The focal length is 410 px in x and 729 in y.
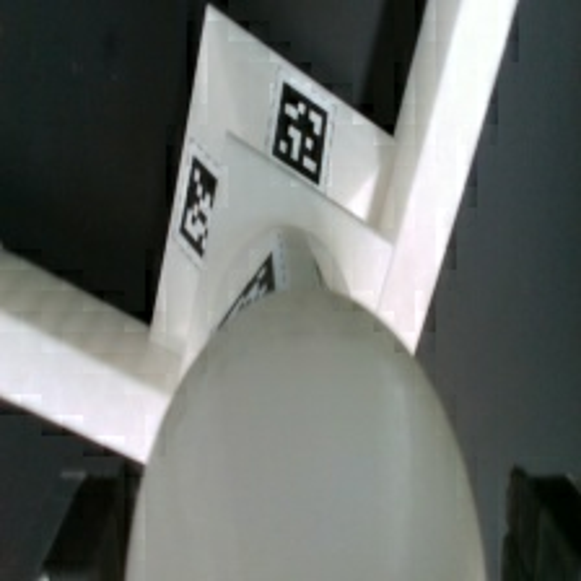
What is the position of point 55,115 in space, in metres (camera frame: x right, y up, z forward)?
(-0.098, 0.039, 0.168)

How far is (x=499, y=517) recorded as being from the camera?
236 millimetres

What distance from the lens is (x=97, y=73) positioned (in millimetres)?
167

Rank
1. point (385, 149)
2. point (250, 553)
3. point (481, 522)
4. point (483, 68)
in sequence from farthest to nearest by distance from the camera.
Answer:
1. point (481, 522)
2. point (385, 149)
3. point (483, 68)
4. point (250, 553)

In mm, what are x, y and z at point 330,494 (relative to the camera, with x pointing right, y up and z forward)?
(6, -18, 64)

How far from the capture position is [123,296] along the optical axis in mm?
186

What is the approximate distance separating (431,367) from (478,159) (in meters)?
0.062

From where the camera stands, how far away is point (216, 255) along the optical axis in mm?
122

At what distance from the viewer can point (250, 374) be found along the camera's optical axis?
0.217ft

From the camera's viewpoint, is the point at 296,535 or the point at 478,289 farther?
the point at 478,289

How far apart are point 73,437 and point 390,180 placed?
0.164 m

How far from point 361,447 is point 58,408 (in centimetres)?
14.2

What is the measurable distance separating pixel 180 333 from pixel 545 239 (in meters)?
0.180

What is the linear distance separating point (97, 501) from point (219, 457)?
1.04 inches

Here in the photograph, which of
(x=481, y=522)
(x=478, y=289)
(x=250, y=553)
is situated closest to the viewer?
(x=250, y=553)

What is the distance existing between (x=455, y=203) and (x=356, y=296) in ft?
0.191

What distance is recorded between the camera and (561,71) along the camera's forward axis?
190 millimetres

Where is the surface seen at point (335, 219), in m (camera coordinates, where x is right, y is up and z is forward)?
(0.013, 0.011, 0.124)

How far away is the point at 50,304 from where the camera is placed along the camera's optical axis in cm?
16.8

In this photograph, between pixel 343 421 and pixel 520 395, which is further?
pixel 520 395

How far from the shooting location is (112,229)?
7.07 inches

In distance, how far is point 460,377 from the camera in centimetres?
21.5

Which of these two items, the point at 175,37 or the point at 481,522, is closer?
the point at 175,37
